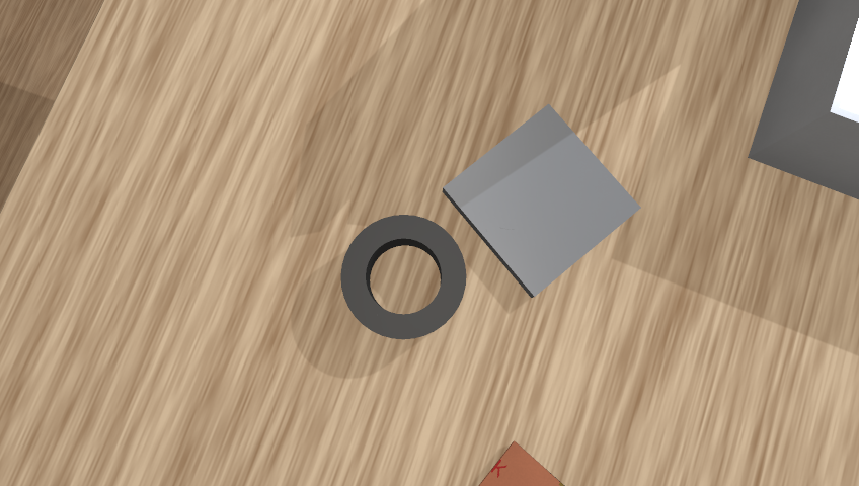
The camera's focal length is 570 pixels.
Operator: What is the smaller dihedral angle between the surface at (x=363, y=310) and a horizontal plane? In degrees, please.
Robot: 0°
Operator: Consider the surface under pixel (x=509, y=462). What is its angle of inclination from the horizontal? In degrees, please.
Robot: 26°
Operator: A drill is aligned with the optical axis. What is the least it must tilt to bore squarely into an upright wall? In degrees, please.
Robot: 81°
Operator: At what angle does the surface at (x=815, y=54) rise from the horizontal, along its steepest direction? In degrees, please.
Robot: 90°
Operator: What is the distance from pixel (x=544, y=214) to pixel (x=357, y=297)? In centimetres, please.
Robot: 9 centimeters
